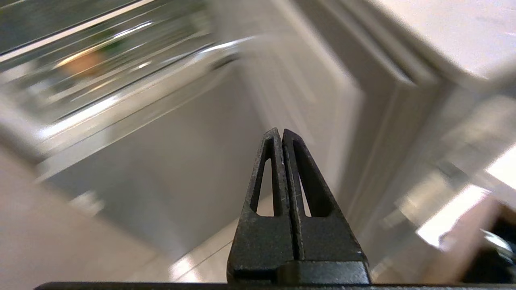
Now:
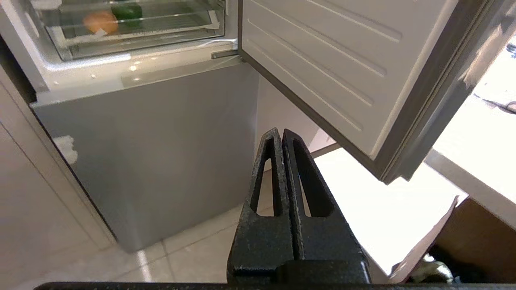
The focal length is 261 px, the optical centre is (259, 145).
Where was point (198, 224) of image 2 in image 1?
[231, 221]
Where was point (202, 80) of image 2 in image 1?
[203, 102]
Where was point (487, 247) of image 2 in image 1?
out of view
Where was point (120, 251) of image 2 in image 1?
[165, 260]
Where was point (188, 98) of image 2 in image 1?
[193, 123]
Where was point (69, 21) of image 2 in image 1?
[46, 81]
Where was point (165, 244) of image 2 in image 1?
[205, 247]
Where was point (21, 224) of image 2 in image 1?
[70, 263]
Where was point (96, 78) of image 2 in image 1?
[93, 129]
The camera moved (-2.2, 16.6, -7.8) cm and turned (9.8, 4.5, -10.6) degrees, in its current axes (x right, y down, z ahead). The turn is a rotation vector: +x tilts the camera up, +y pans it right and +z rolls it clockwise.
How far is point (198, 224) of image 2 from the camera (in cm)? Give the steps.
Match in image 1: (231, 221)
Lens distortion: small
Corrected for the turn = (231, 221) rotated by (-9.8, -4.5, 10.6) degrees = (188, 265)
Parallax in y = 265 − 224 = 41 px
Pixels from centre = 265 − 145 = 120 px
Depth = (focal length × move down − pixels from centre × move ahead) ÷ parallax = (261 × 16.6 − 120 × (-7.8)) ÷ 41 = (4332.6 − (-936)) ÷ 41 = 5268.6 ÷ 41 = 128.5 cm
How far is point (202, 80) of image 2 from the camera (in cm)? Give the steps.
Match in image 1: (203, 102)
Lens distortion: small
Corrected for the turn = (203, 102) rotated by (-9.8, -4.5, 10.6) degrees = (187, 135)
Parallax in y = 135 − 80 = 55 px
Pixels from centre = 135 − 145 = -10 px
Depth = (focal length × move down − pixels from centre × move ahead) ÷ parallax = (261 × 16.6 − (-10) × (-7.8)) ÷ 55 = (4332.6 − 78) ÷ 55 = 4254.6 ÷ 55 = 77.4 cm
